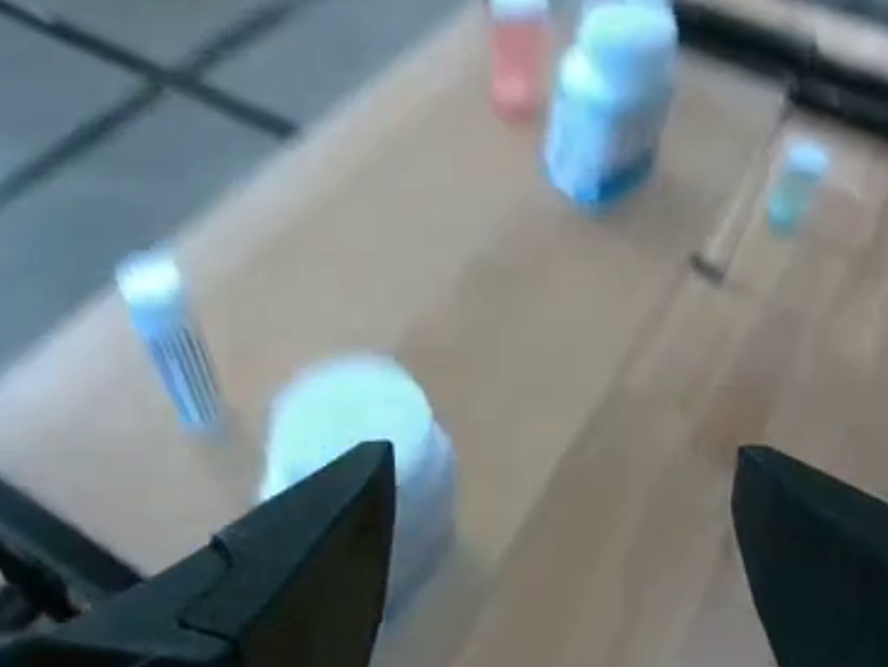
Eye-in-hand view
How far forward until the jaws are level with the white bottle at x=619, y=60 in cm?
24.6
Looking at this frame, how far are the fingertips from the slim vial at x=521, y=11 in cm?
32.1
Operator check: the white bottle at x=619, y=60 left or right of TCP?
right
Looking through the gripper camera, what's the vertical distance between the gripper's aim line and the white bottle at x=619, y=60 in cm? Count down as positive.
-5.4
